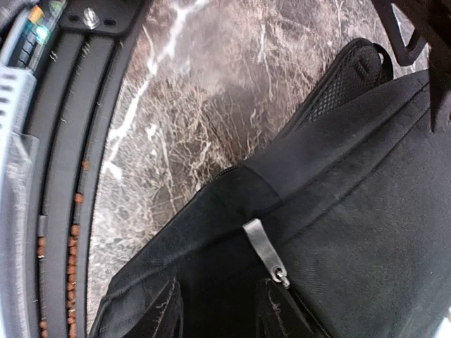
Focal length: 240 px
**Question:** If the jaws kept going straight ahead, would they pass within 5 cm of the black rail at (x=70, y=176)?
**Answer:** No.

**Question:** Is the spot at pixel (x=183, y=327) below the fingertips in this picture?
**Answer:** Yes.

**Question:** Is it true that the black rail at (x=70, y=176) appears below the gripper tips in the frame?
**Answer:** No.

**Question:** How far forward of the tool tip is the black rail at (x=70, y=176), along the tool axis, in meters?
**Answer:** 0.081 m.

